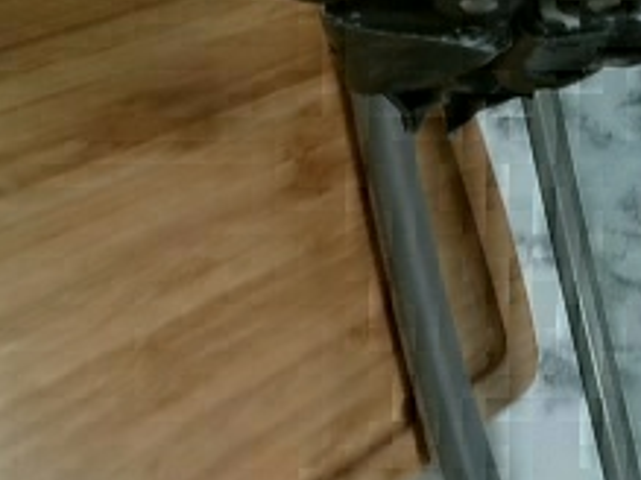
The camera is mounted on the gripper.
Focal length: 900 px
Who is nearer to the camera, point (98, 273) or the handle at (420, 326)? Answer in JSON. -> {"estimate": "point (98, 273)"}
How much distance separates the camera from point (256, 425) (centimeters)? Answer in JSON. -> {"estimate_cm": 27.4}
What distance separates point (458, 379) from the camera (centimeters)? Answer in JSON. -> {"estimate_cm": 29.5}
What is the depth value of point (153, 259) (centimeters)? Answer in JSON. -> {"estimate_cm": 26.5}
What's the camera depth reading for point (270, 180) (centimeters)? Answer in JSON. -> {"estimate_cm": 29.0}
